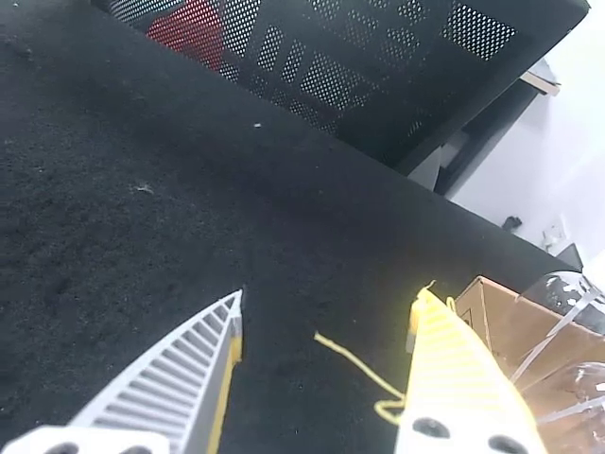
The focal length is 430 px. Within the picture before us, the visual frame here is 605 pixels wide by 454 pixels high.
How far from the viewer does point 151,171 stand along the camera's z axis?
1.087 feet

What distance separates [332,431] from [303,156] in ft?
0.868

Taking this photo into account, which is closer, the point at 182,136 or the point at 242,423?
the point at 242,423

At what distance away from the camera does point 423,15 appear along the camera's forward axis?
45.2cm

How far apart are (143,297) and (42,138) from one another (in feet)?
0.497

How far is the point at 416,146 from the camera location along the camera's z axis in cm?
53.6

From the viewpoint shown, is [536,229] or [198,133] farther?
[536,229]

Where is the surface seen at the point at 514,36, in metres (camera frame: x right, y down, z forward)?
(0.215, -0.178, 0.415)

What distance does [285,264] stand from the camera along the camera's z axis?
316 millimetres

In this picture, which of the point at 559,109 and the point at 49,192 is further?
the point at 559,109

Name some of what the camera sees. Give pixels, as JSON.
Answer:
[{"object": "box", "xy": [501, 323]}, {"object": "loose yellow thread", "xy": [357, 360]}]

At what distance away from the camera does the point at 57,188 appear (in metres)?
0.286

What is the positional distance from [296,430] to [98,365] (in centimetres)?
10.9

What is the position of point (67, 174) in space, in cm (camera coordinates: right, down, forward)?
(-15.4, -3.3, 29.8)

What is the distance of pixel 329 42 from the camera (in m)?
0.507

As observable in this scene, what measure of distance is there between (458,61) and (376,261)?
0.250 m

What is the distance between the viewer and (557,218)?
5.096ft

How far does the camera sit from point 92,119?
34.8 centimetres
